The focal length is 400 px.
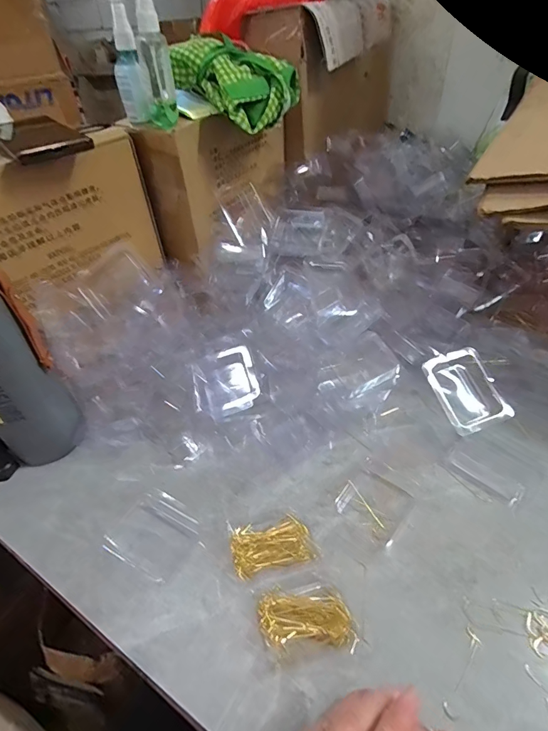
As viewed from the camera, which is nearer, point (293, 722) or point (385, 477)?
point (293, 722)

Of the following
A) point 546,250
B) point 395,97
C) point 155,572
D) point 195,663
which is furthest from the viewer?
point 395,97

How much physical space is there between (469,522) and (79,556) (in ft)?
1.245

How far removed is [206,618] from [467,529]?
9.85 inches

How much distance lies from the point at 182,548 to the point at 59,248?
386mm

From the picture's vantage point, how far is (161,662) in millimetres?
320

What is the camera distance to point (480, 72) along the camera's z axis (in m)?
0.781

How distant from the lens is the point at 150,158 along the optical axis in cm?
52.6

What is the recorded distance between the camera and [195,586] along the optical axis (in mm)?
360

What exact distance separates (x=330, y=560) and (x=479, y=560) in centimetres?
13.4

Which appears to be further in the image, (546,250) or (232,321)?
(546,250)

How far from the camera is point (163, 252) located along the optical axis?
23.84 inches

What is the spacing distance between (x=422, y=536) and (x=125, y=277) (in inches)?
17.85

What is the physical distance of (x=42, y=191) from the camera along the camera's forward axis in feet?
1.497

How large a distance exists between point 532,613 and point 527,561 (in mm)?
44

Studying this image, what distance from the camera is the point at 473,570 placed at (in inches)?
14.01

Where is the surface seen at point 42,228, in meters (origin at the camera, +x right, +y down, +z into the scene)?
(-0.273, -0.162, 0.478)

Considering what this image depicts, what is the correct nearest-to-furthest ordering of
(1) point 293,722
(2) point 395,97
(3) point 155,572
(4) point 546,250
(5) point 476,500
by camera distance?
1. (1) point 293,722
2. (3) point 155,572
3. (5) point 476,500
4. (4) point 546,250
5. (2) point 395,97

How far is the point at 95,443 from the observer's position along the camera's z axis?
0.483 metres

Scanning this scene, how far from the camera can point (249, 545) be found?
373 millimetres

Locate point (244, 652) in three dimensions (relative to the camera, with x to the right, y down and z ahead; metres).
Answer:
(-0.023, 0.229, 0.322)

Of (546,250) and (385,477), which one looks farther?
(546,250)

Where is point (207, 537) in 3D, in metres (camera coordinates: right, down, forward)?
(-0.064, 0.166, 0.391)
